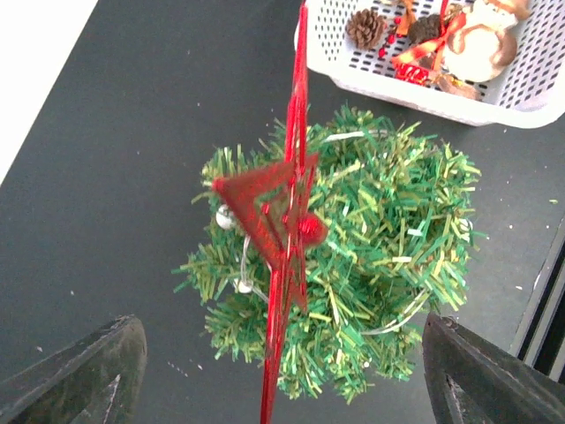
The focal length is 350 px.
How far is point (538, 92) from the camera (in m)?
0.340
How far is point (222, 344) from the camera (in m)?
0.233
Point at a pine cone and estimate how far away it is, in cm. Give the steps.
Location: (365, 26)
Edge pixels: (351, 19), (379, 38)
Apparent size = sqrt((379 - 351)^2 + (38 - 19)^2) = 34 px
Physical size: about 4.2 cm
Distance from the camera = focal length * physical size / apparent size = 350 * 4.2 / 34 = 43.2 cm
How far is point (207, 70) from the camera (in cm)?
48.0
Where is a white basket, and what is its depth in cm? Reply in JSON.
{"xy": [524, 97], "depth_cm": 35.5}
